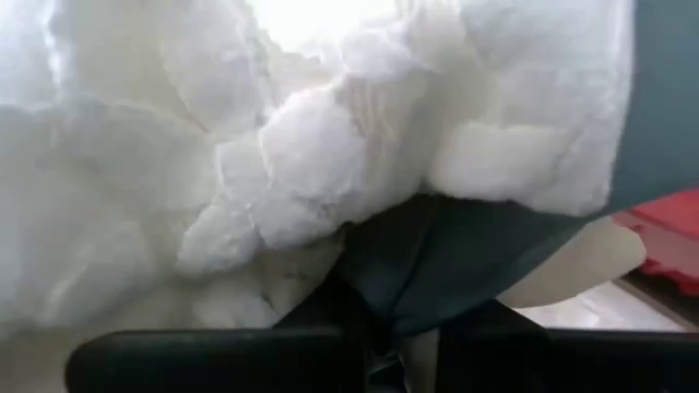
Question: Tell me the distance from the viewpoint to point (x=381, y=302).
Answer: It's roughly 7.5 cm from the lens.

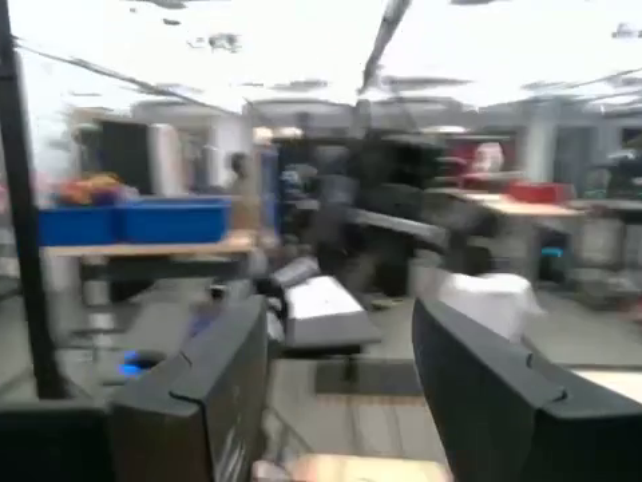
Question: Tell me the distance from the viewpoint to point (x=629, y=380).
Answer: It's roughly 123.8 cm from the lens.

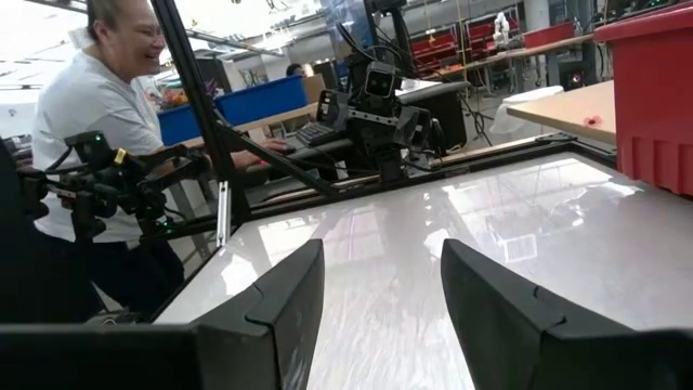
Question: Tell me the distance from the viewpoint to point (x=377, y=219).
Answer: It's roughly 57.3 cm from the lens.

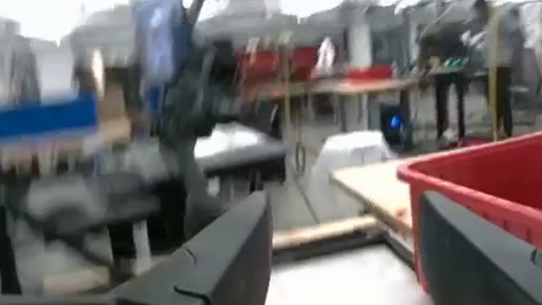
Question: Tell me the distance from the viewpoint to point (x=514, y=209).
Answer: It's roughly 44.7 cm from the lens.

